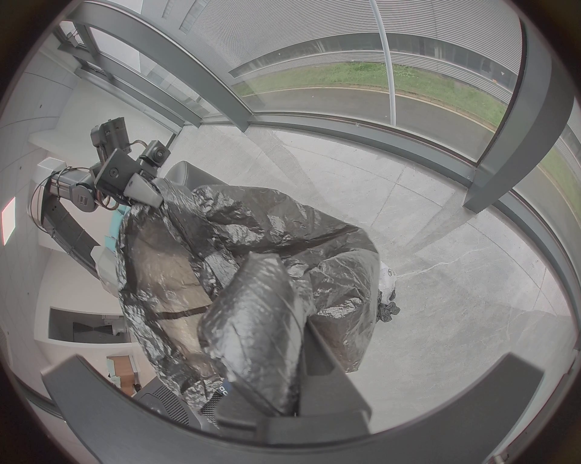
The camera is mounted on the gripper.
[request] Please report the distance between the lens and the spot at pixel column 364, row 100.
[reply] ~18.7 in
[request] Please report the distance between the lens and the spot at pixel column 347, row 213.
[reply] ~22.9 in
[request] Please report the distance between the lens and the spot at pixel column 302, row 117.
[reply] ~29.9 in
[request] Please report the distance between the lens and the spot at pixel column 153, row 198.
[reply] ~4.4 in
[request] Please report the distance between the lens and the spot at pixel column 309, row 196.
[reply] ~26.9 in
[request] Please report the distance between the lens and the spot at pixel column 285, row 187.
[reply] ~29.9 in
